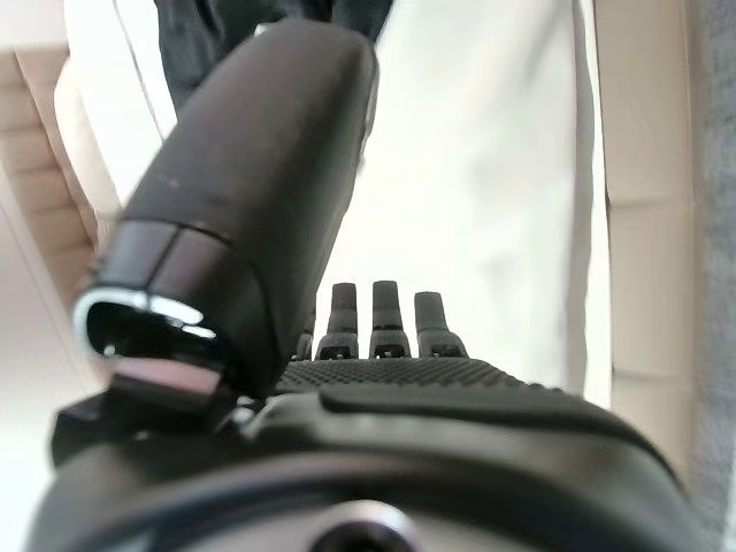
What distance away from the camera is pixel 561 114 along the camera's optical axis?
340 mm

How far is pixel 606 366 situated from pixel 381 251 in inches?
14.38

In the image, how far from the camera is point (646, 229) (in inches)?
15.55

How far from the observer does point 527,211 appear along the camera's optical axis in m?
0.347

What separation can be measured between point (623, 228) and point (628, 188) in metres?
0.046

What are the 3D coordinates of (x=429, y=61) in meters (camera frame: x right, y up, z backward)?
(0.081, 0.188, -0.313)

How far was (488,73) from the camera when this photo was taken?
0.313m

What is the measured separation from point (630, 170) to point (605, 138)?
45 millimetres

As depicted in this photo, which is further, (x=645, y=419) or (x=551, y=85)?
(x=645, y=419)

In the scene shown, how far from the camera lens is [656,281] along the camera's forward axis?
40.8cm

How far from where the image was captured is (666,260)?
0.398 meters

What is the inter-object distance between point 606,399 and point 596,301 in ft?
0.511

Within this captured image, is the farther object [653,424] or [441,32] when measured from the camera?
[653,424]

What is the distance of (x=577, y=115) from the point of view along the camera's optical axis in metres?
0.355

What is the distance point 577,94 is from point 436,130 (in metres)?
0.157

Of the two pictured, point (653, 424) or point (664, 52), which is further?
point (653, 424)

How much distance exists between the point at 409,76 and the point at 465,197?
0.398ft

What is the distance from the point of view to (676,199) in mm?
376

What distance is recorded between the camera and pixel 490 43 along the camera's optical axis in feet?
1.008

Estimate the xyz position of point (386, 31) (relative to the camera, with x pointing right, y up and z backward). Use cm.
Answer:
(4.3, 21.6, -31.4)

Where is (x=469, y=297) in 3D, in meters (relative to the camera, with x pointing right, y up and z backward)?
(0.137, -0.025, -0.364)
